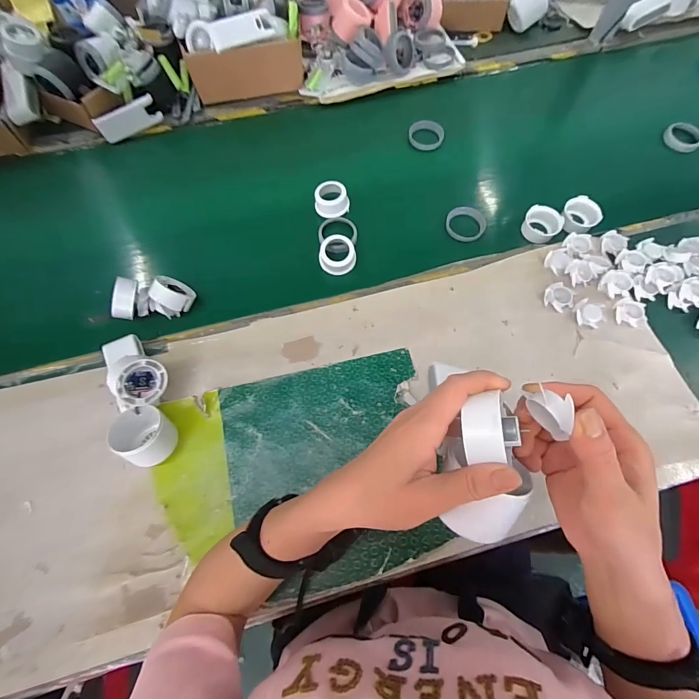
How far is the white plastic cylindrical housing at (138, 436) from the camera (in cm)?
42.3
